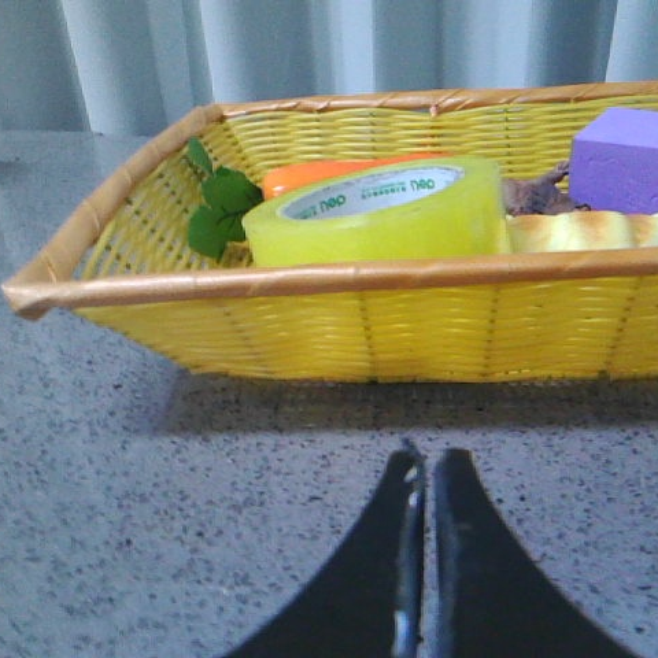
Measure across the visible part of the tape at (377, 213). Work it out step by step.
Actual size ≈ 10.8 cm
Opposite edges: (243, 222), (504, 203)
Apparent size = √((504 - 243)² + (222 - 203)²) = 262 px
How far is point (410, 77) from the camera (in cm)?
63.7
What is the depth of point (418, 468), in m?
0.106
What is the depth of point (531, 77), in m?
0.617
